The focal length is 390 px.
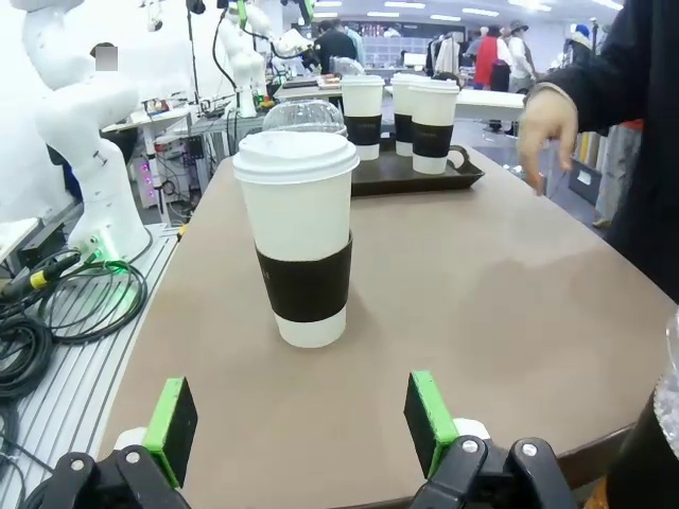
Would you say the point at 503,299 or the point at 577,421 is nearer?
the point at 577,421

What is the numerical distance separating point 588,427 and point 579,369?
2.20 inches

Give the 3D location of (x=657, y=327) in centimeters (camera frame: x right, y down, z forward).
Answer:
(28.2, 5.3, 24.7)

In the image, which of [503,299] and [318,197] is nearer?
[318,197]

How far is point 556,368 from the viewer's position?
25.4 cm

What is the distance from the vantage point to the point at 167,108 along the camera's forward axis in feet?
8.74

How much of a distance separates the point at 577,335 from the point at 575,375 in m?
0.05

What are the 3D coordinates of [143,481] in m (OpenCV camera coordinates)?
(-0.047, 0.054, 0.079)

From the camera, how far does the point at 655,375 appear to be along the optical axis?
8.27 inches

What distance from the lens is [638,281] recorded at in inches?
11.96

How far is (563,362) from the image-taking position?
0.26m

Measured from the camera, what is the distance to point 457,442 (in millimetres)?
95

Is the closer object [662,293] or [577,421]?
[577,421]

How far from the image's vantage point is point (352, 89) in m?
0.58

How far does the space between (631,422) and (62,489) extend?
0.980 ft

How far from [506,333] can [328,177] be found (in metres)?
0.20

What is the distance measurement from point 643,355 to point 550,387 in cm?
9.2

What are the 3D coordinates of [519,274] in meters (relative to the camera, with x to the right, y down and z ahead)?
(0.194, 0.008, 0.368)

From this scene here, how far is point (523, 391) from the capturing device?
0.24 meters

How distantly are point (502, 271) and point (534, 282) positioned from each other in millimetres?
39

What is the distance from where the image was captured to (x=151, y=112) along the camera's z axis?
8.517 ft
